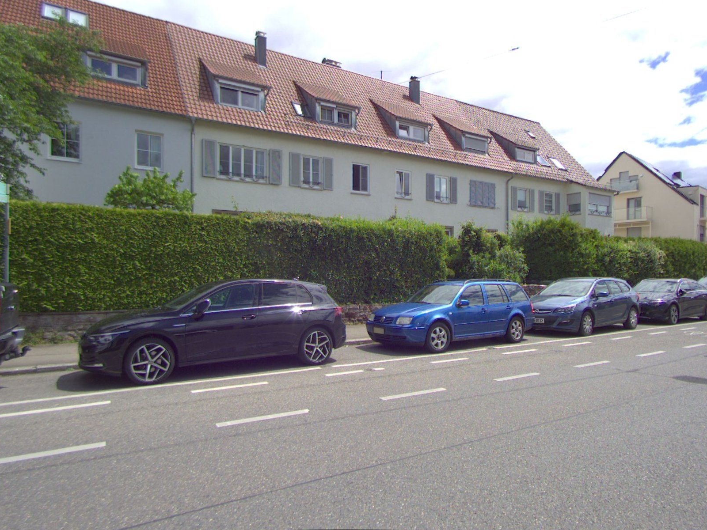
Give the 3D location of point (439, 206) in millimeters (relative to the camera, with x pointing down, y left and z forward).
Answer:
(-3295, -5038, 25649)

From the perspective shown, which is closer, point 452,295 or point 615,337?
point 452,295

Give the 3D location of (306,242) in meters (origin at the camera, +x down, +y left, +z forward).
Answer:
(-0.59, 1.27, 11.79)

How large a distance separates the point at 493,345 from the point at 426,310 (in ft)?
5.69

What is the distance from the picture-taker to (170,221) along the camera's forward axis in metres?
10.0

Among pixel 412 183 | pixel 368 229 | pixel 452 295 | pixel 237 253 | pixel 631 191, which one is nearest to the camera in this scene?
pixel 452 295

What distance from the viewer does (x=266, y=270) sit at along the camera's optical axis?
1113cm

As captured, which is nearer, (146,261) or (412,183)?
(146,261)

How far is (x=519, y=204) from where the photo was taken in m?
31.1

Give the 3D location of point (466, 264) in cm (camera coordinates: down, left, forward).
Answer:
(-3, -477, 1847)

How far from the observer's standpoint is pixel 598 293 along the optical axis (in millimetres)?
11915

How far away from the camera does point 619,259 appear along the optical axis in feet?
65.0

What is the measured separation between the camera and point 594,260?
18.8 meters

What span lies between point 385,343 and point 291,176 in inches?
512

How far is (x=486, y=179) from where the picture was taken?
27.7m

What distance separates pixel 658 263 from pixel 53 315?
25676 mm

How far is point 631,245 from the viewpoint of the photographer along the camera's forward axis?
2035cm

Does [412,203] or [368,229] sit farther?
[412,203]

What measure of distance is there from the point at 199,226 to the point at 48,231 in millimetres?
2974

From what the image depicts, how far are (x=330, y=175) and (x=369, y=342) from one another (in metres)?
13.5

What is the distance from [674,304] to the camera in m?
14.4

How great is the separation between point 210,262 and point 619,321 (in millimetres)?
11666

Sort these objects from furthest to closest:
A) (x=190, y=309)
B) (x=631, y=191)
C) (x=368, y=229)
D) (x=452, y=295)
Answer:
(x=631, y=191)
(x=368, y=229)
(x=452, y=295)
(x=190, y=309)
